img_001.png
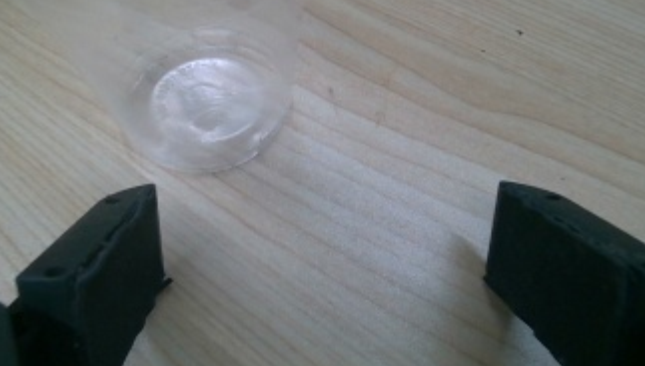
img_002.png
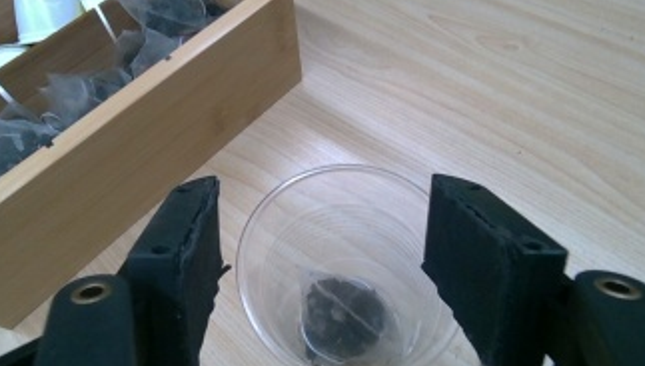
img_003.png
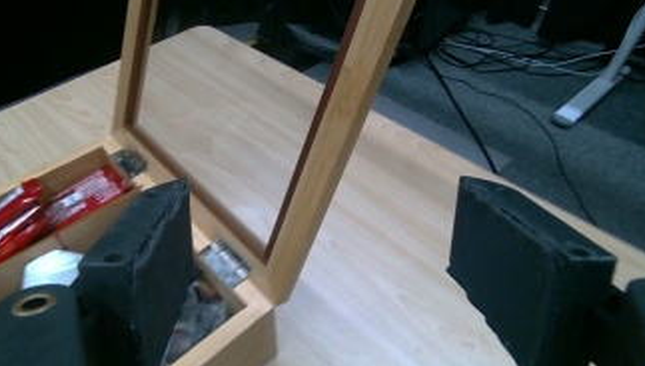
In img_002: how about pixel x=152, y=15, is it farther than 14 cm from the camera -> Yes
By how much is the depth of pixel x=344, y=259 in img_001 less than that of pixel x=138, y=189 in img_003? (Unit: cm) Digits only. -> 22.4
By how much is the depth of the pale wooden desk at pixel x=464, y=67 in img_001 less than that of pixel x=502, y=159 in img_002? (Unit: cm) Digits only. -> 12.3
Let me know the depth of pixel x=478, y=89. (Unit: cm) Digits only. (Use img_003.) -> 169.8
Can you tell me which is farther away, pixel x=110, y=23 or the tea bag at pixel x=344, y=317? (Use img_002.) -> pixel x=110, y=23
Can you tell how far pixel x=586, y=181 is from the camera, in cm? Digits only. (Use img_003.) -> 138.0
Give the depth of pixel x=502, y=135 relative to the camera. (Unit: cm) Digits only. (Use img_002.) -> 26.9
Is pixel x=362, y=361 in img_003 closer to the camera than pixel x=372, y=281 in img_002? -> No
